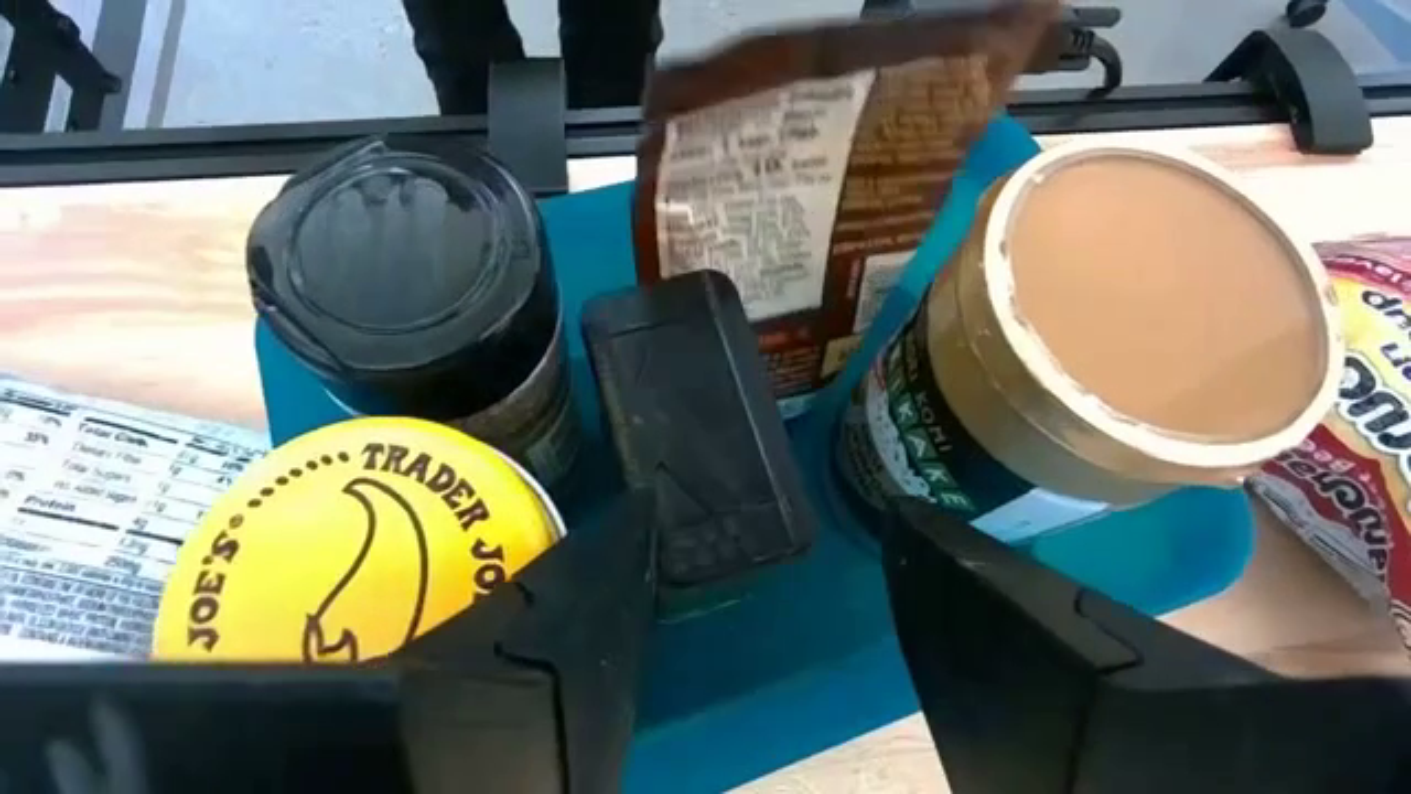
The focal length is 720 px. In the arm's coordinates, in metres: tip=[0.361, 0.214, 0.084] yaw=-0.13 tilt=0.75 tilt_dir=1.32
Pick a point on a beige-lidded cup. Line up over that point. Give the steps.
Beige-lidded cup: at (1110, 365)
Where the gripper would land: (768, 526)
Gap right in the picture ≈ 0.047 m
Gap up in the picture ≈ 0.020 m
Picture right, in the arm's axes = (cos(yaw), sin(yaw)) = (cos(-0.13), sin(-0.13)) = (0.992, -0.130)
Picture up, in the arm's axes = (-sin(yaw), cos(yaw)) = (0.130, 0.992)
Move = gap right × picture right + gap up × picture up = 0.047 × (0.992, -0.130) + 0.020 × (0.130, 0.992) = (0.049, 0.014) m
Goal = tip + move = (0.361, 0.214) + (0.049, 0.014) = (0.410, 0.228) m
Length of the move = √(0.049² + 0.014²) = 0.051 m
Lined up already (within 0.02 m)? 0.051 ≥ 0.02, so no
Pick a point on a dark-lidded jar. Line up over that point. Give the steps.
Dark-lidded jar: at (404, 290)
Where the gripper would land: (768, 526)
Gap right in the picture ≈ -0.055 m
Gap up in the picture ≈ 0.030 m
Picture right, in the arm's axes = (cos(yaw), sin(yaw)) = (cos(-0.13), sin(-0.13)) = (0.992, -0.130)
Picture up, in the arm's axes = (-sin(yaw), cos(yaw)) = (0.130, 0.992)
Move = gap right × picture right + gap up × picture up = -0.055 × (0.992, -0.130) + 0.030 × (0.130, 0.992) = (-0.051, 0.037) m
Goal = tip + move = (0.361, 0.214) + (-0.051, 0.037) = (0.310, 0.251) m
Length of the move = √((-0.051)² + 0.037²) = 0.063 m
Lined up already (within 0.02 m)? 0.063 ≥ 0.02, so no
